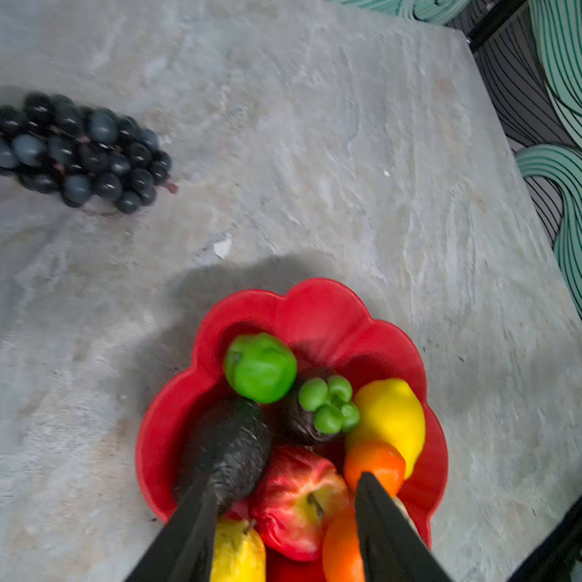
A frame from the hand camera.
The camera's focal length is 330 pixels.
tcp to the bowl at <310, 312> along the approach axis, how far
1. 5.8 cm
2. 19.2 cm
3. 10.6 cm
2.
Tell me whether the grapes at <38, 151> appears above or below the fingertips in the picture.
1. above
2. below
1.
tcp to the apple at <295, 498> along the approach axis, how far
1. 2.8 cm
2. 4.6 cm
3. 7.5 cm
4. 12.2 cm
3.
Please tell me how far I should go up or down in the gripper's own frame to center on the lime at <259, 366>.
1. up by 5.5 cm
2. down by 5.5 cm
2.
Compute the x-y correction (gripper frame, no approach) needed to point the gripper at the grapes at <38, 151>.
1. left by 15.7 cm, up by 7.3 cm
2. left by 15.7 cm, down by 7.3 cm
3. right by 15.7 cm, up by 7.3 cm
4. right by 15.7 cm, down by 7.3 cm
1.
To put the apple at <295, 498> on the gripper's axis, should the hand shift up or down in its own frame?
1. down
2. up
1.
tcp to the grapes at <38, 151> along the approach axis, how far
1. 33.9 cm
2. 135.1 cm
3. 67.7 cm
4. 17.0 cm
4.
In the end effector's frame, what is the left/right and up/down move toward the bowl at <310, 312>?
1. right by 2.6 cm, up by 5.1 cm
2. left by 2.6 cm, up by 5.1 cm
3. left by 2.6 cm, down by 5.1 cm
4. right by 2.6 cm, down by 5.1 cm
4.
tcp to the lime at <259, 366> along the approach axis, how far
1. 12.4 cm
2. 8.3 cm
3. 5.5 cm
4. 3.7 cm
1.
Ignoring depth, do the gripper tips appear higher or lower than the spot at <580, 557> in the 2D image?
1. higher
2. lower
1.
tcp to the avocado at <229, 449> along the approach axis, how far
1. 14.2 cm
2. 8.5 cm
2.
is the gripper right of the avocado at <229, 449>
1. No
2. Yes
2.
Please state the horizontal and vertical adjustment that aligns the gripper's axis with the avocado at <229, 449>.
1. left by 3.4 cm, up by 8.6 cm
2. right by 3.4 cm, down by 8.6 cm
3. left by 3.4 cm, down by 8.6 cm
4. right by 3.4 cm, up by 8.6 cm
3.
